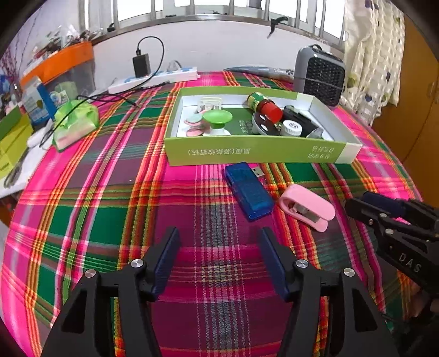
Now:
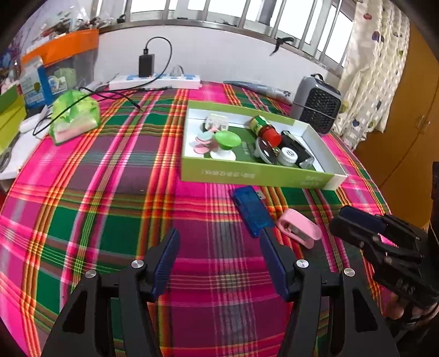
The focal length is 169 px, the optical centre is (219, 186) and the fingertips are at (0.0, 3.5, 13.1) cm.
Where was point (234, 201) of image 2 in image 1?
[227, 181]
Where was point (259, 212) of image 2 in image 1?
[255, 191]
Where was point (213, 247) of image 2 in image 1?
[201, 234]
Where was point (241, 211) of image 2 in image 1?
[235, 191]
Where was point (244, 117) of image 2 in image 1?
[241, 97]
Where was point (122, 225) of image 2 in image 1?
[111, 215]
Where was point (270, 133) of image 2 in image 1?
[268, 107]
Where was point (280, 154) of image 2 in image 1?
[283, 128]
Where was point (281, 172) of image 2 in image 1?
[281, 144]
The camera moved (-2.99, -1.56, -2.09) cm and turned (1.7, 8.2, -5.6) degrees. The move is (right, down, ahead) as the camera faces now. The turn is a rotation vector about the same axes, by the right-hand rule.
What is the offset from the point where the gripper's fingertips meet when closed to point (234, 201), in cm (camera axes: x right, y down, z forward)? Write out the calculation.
Same point in image 1: (227, 181)
Lens distortion: small
Corrected for the turn = (227, 181) rotated by (-1.7, -8.2, 5.6) degrees = (203, 186)
Shift in x = 203 - 234 = -31 px
Pixels from centre = 203 - 219 = -16 px
Depth = (focal length * move right - pixels from centre * move ahead) / shift = (169 * (-2.99) - (-16) * (-2.09)) / (-31) = (-505.31 - 33.44) / (-31) = -538.75 / (-31) = 17.4 cm
Right of the camera = (x - centre x) * depth / focal length = (234 - 219) * 17.4 / 169 = 1.5 cm
Down from the camera = (y - centre y) * depth / focal length = (201 - 186) * 17.4 / 169 = 1.5 cm
Offset = (right, down, depth) - fingertips = (1.5, 1.5, 17.4) - (0.0, 3.5, 13.1) = (1.5, -2.0, 4.3) cm
Would closing now pinch that exact spot? no
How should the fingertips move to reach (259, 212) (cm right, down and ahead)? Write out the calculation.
Same point in image 1: (255, 191)
Lens distortion: small
Corrected for the turn = (255, 191) rotated by (-1.7, -8.2, 5.6) degrees = (229, 198)
Shift in x = 229 - 259 = -30 px
Pixels from centre = 229 - 219 = 10 px
Depth = (focal length * move right - pixels from centre * move ahead) / shift = (169 * (-2.99) - 10 * (-2.09)) / (-30) = (-505.31 - (-20.9)) / (-30) = -484.41 / (-30) = 16.1 cm
Right of the camera: about 4.0 cm
Down from the camera: about 2.5 cm
Offset = (right, down, depth) - fingertips = (4.0, 2.5, 16.1) - (0.0, 3.5, 13.1) = (4.0, -1.0, 3.0) cm
Would closing now pinch that exact spot? no
